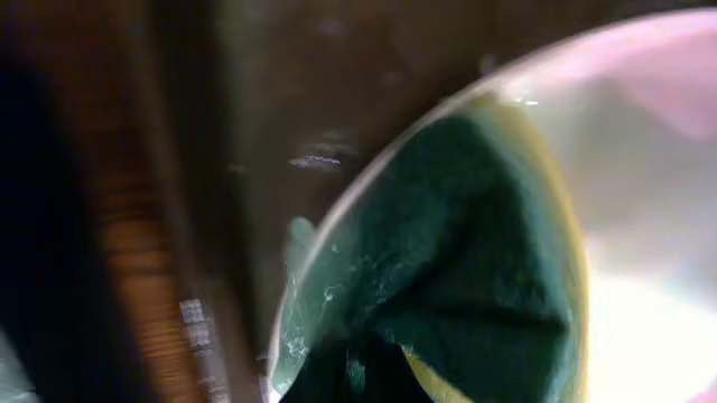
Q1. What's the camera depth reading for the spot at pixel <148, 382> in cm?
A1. 11.0

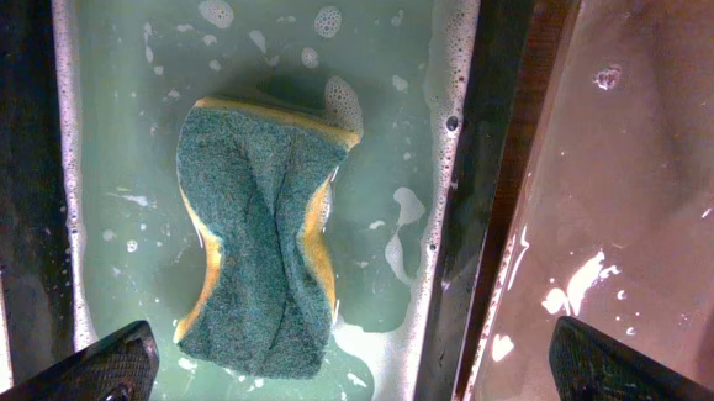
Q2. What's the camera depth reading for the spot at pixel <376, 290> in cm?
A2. 20.3

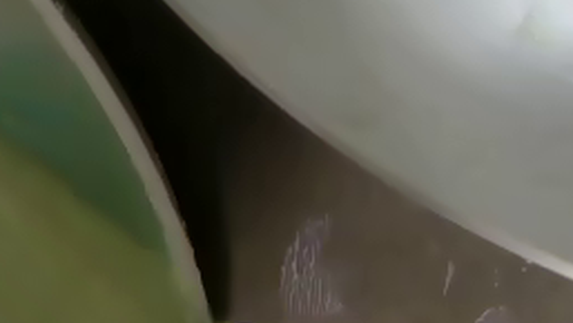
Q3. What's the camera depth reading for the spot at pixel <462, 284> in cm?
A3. 10.2

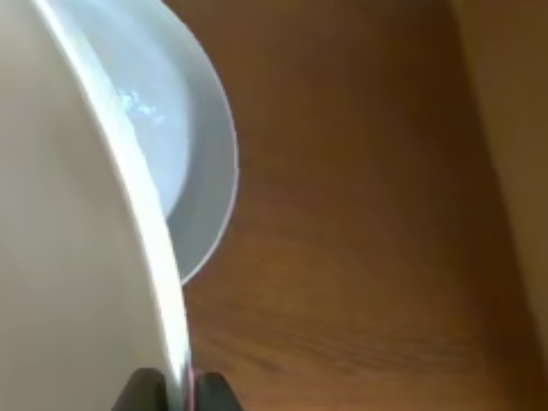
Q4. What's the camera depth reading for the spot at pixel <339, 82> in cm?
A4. 59.4

